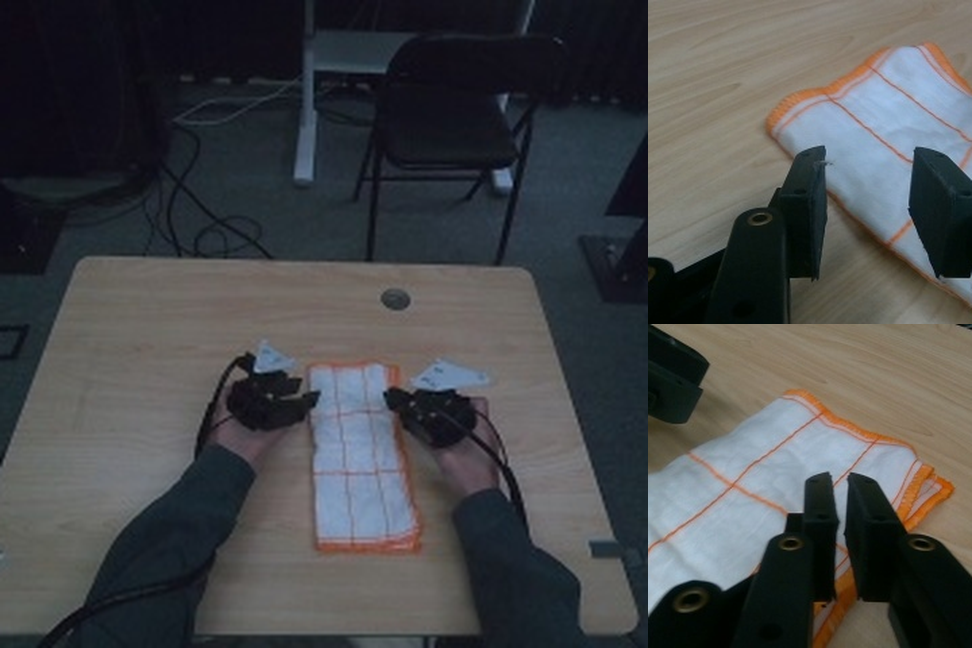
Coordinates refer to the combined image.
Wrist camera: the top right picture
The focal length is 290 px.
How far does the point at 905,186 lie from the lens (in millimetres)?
136

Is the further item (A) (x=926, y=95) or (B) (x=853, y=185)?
(A) (x=926, y=95)

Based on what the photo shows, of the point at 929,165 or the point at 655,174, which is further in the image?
the point at 655,174

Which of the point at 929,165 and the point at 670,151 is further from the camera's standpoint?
the point at 670,151

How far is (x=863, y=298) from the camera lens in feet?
0.404

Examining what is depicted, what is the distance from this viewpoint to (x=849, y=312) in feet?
0.394

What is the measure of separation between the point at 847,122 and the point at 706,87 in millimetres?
91

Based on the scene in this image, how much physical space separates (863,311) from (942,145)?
0.093m

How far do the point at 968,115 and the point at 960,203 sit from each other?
4.85 inches

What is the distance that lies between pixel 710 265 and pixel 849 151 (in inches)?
3.69

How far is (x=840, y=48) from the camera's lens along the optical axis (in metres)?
0.219

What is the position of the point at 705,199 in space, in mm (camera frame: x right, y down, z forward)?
(-50, 18, 147)

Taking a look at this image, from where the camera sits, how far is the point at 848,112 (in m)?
0.165

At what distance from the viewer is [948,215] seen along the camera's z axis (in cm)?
7.0

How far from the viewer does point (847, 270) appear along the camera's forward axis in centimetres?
13.0

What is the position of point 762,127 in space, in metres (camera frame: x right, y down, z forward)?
(-0.027, -0.020, 0.172)

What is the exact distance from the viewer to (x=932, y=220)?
8.0cm

